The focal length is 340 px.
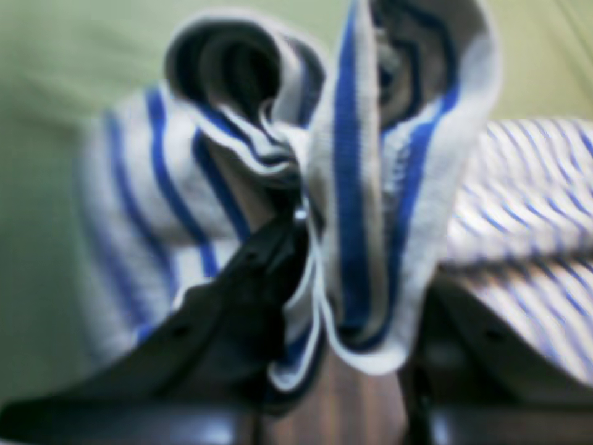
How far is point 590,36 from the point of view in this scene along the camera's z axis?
0.342 meters

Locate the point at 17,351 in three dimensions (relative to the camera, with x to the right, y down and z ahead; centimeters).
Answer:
(-11.2, 5.2, 14.7)

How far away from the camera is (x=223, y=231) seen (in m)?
0.144

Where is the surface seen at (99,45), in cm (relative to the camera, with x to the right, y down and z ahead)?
(-11.8, -10.7, 21.7)

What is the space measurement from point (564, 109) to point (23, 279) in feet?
1.326

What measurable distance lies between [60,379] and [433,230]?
15.7cm

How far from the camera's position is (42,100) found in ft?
0.640

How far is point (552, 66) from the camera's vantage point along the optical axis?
0.304 metres

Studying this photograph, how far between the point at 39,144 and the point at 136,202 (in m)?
0.073

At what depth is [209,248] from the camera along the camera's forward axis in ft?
0.478

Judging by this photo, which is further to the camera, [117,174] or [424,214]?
[117,174]

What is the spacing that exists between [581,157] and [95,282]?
29.6 centimetres

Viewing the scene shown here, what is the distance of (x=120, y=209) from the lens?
157 mm

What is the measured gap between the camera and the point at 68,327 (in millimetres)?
153

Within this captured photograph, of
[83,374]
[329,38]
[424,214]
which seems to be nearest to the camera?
[424,214]

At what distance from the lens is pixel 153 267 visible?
14.9cm

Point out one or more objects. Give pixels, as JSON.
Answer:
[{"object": "t-shirt", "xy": [360, 186]}]
